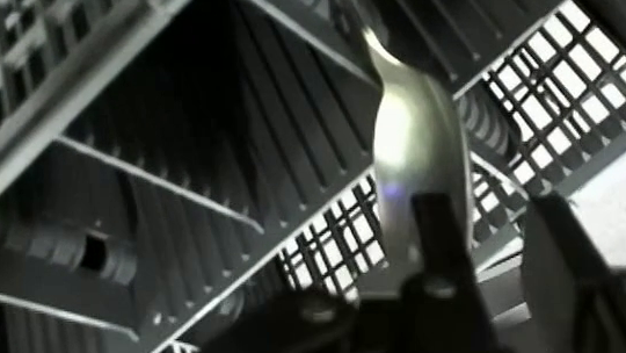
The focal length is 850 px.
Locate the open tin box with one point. I can't answer that: there isn't an open tin box in the photo.
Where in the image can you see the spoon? (419, 137)
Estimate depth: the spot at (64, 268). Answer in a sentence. The spot at (64, 268) sits about 224 mm away.
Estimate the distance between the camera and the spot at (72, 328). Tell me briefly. Close to 247 mm.
